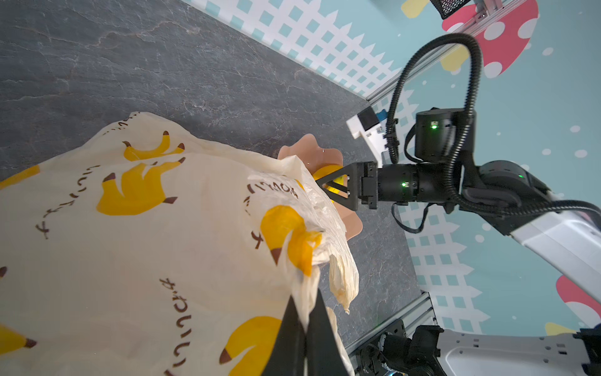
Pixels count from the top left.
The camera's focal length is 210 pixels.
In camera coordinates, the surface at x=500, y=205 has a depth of 0.245 m.
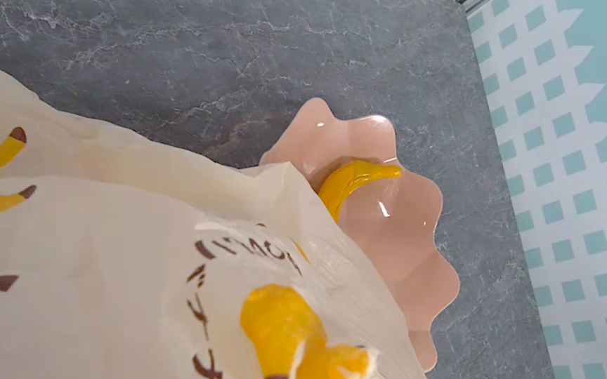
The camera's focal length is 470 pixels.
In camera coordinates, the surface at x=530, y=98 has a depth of 0.801 m.
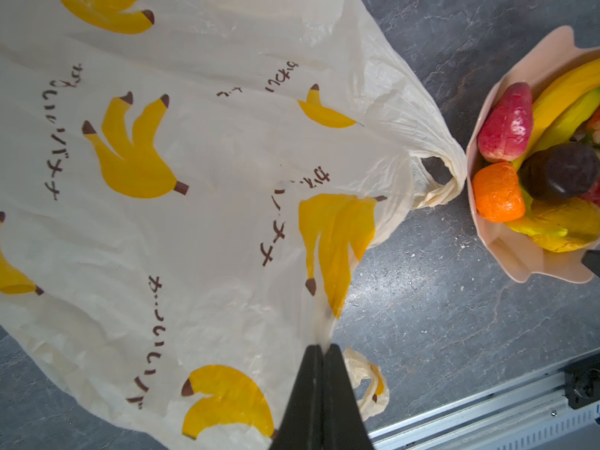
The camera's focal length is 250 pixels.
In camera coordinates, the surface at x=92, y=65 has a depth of 0.232 m.
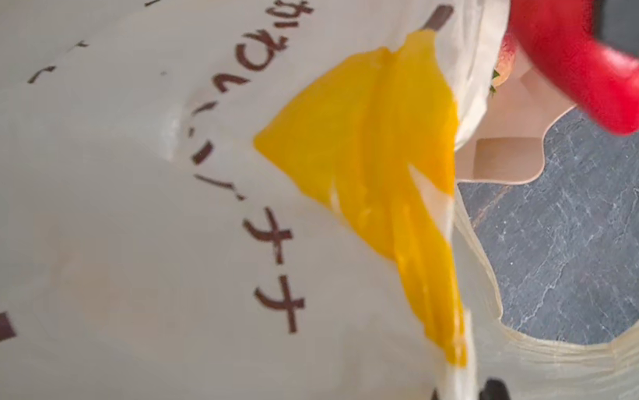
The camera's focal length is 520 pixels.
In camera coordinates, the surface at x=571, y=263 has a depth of 0.419 m.
